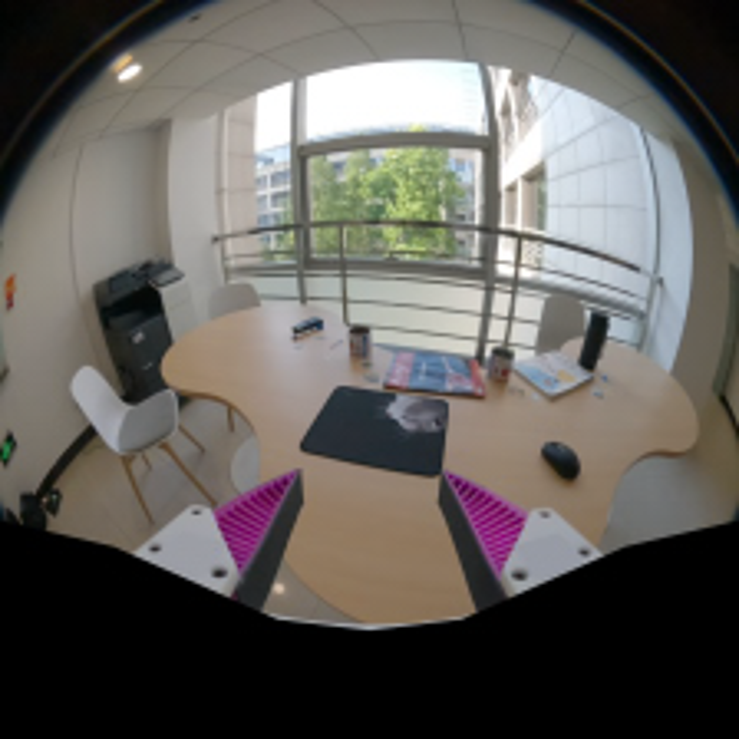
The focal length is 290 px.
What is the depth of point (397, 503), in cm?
46.6
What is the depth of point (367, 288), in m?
2.23
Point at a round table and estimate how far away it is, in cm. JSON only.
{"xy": [315, 529], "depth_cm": 41.9}
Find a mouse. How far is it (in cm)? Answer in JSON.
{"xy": [562, 460], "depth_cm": 47.5}
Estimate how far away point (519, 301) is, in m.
1.89
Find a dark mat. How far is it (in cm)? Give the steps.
Position in the image: (374, 430)
Edges: (319, 419), (442, 440)
Size in the image = √((442 − 319)² + (440 − 419)²) = 125 px
Actual size ≈ 28.5 cm
Depth = focal length × actual size / size in the image = 290 × 28.5 / 125 = 66.1 cm
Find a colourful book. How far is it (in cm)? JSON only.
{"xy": [433, 374], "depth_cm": 82.6}
